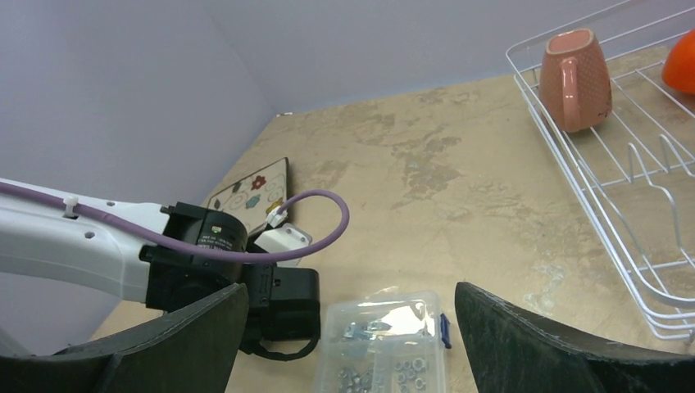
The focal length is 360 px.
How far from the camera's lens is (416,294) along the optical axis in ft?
1.272

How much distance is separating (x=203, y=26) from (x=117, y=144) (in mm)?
369

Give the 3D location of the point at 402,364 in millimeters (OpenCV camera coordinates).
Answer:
(50, 169, 365)

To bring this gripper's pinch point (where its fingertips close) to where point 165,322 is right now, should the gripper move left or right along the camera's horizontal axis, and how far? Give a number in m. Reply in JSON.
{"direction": "left", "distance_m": 0.048}

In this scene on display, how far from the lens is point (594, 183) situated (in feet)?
1.373

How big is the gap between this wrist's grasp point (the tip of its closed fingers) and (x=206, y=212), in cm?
19.5

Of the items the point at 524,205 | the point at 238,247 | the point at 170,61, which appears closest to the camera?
the point at 238,247

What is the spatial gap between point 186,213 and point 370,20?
23.23 inches

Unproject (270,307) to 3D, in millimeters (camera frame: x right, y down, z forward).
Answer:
(-73, 93, 309)

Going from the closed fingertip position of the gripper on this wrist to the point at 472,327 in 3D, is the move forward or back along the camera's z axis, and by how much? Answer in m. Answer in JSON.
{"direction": "back", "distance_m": 0.023}

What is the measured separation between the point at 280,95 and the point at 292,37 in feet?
0.654

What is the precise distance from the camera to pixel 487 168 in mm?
519

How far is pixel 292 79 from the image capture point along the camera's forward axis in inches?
36.54

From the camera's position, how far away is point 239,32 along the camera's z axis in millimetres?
888

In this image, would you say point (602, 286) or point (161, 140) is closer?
point (602, 286)

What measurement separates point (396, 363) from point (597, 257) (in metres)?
0.235

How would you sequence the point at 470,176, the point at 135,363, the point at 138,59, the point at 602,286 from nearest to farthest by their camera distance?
the point at 135,363 → the point at 602,286 → the point at 470,176 → the point at 138,59

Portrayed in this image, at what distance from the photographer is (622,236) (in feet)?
1.196

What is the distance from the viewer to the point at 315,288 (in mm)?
327

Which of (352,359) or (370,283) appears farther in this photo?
(370,283)

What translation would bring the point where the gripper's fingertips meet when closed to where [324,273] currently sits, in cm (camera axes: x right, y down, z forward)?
(-4.0, 7.0, 37.5)

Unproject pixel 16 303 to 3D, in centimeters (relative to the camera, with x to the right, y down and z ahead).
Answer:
(-59.3, 18.0, 61.9)

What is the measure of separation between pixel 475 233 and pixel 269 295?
0.889 feet

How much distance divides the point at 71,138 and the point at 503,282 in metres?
0.791

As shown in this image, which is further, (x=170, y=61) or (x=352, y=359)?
(x=170, y=61)

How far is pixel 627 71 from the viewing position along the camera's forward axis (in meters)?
0.521

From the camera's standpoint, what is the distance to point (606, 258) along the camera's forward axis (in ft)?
1.173
